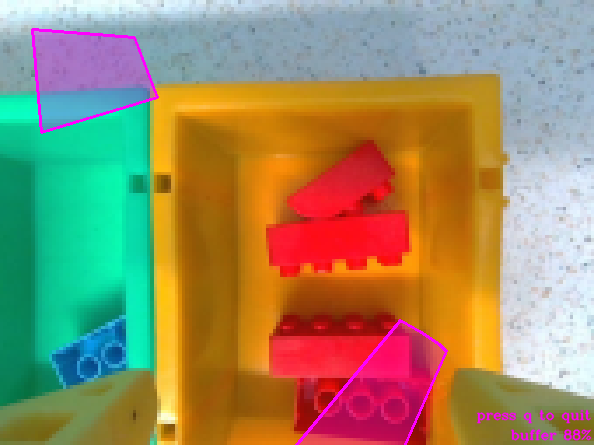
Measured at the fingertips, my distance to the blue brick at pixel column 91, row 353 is 155 millimeters.
